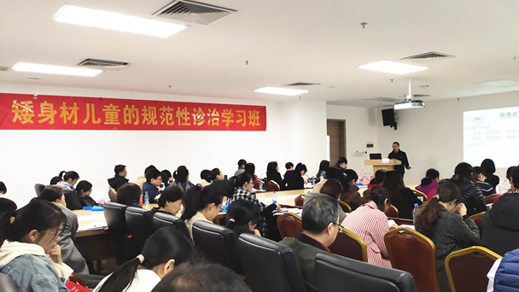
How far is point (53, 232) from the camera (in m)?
2.028
